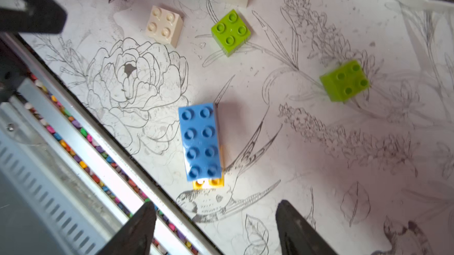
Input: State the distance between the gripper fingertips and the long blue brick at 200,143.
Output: approx 6 cm
